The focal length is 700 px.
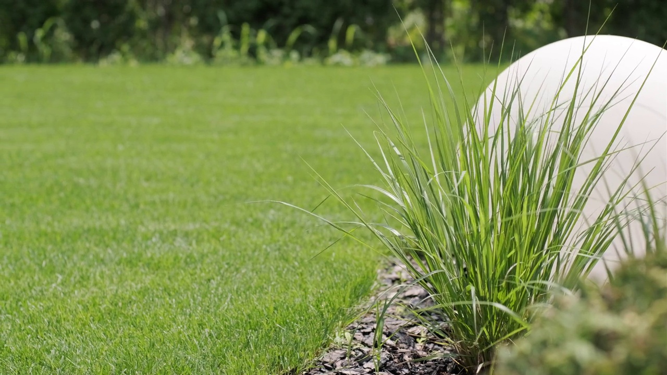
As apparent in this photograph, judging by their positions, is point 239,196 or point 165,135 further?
point 165,135

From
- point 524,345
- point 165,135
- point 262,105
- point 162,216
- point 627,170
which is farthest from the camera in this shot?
point 262,105

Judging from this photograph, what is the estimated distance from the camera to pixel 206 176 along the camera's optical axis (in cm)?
505

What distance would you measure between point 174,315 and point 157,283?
412 mm

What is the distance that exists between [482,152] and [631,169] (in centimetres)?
73

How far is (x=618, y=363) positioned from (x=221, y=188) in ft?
13.0

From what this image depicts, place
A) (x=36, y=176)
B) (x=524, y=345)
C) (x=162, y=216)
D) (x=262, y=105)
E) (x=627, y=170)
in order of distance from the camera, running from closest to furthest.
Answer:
(x=524, y=345), (x=627, y=170), (x=162, y=216), (x=36, y=176), (x=262, y=105)

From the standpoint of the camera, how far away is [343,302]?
2.85 meters

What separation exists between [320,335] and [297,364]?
0.21m

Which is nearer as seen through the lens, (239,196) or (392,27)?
(239,196)

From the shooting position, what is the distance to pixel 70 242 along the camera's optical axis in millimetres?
3730

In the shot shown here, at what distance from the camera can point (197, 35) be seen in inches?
508

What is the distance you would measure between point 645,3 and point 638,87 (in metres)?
11.3

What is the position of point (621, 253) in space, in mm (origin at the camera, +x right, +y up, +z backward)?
(1012, -233, -2447)

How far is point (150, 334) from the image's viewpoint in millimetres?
2615

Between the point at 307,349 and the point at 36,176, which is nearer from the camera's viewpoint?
the point at 307,349

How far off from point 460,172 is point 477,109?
0.84 metres

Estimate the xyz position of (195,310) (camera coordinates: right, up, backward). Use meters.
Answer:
(-0.56, -0.50, -2.85)

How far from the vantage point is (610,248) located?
2494 millimetres

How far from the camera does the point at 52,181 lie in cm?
492

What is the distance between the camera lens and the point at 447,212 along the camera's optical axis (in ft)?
7.59

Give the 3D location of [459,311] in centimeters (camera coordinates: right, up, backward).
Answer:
(39, -38, -214)

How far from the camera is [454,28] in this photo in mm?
13867
